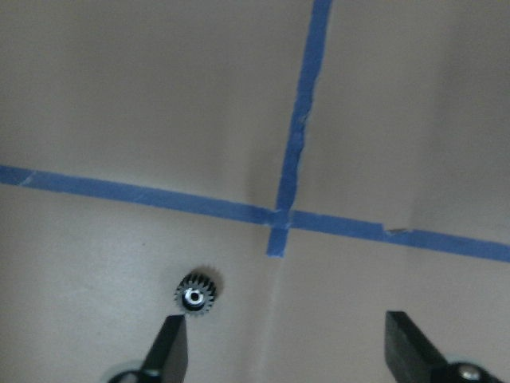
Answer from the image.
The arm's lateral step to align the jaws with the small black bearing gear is 46 mm to the left.
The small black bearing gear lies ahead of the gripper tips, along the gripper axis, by 43 mm.
